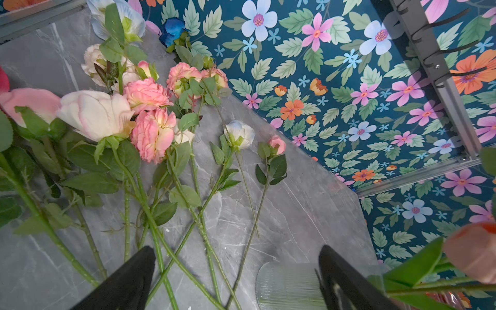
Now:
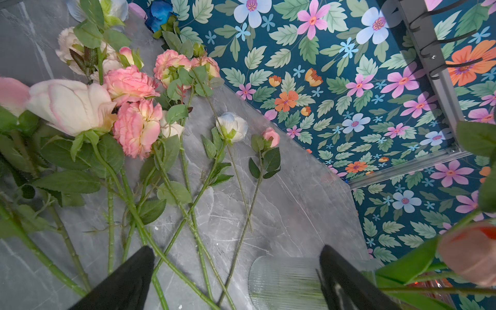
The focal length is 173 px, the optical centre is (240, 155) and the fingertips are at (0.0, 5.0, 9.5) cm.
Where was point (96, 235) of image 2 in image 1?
[113, 234]
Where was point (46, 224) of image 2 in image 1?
[71, 221]
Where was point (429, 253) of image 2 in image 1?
[435, 252]
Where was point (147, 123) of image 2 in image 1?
[162, 129]
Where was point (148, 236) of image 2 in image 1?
[161, 237]
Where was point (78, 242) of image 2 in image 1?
[97, 240]
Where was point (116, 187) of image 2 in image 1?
[133, 189]
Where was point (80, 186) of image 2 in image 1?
[102, 187]
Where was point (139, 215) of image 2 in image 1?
[153, 216]
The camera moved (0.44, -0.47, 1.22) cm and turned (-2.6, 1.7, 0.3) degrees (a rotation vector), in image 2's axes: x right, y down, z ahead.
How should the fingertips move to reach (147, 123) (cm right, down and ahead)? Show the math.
Match in image 1: (162, 129)
Lens distortion: small
Corrected for the turn = (162, 129) rotated by (2.6, -1.7, -0.3) degrees = (155, 121)
Shift in x = 155 - 147 = 8 px, too small to triangulate
Depth ≈ 22.3 cm
Right of the camera ≈ -11.9 cm
Down from the camera ≈ -4.0 cm
Offset = (right, down, depth) - fingertips = (-11.9, -4.0, 22.3) - (0.0, 5.0, 9.5) = (-11.9, -9.0, 12.8) cm
Would closing now pinch that exact spot? no
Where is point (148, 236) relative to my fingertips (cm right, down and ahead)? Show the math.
Match in image 1: (161, 237)
Lens distortion: small
Corrected for the turn = (161, 237) rotated by (2.6, -1.7, -0.3) degrees = (157, 229)
Shift in x = 157 - 148 = 9 px, too small to triangulate
Depth ≈ 23.3 cm
Right of the camera ≈ -12.3 cm
Down from the camera ≈ 10.1 cm
Offset = (right, down, depth) - fingertips = (-12.3, 10.1, 23.3) - (0.0, 5.0, 9.5) = (-12.3, 5.1, 13.8) cm
Would closing now pinch that exact spot? no
